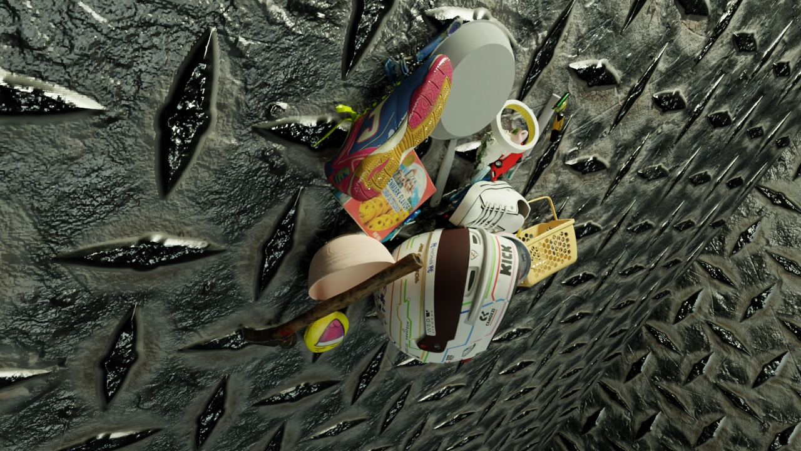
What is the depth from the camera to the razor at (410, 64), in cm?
81.9
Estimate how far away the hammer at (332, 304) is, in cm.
94.5
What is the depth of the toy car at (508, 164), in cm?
111.3
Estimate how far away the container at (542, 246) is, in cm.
130.2
